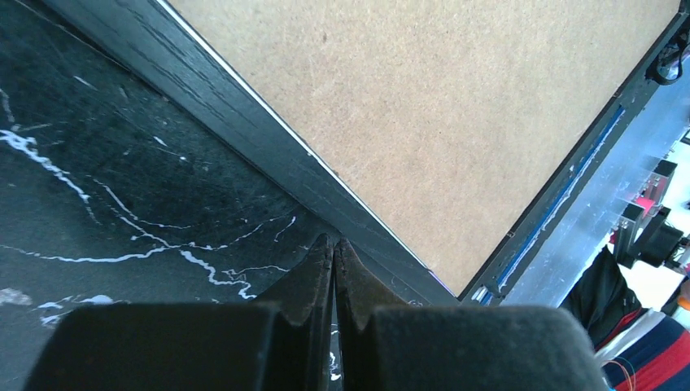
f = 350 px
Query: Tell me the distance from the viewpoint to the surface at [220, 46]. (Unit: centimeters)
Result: The camera is 8.7 cm from the surface at [220, 46].
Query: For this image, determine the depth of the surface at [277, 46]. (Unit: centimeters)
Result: I'd estimate 9.6 cm.
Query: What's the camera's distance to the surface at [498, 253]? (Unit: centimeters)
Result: It's about 28.5 cm away.
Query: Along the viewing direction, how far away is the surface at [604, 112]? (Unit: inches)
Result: It's 11.7 in away.
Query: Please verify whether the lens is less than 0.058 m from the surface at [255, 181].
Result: No
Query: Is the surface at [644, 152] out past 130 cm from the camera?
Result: No
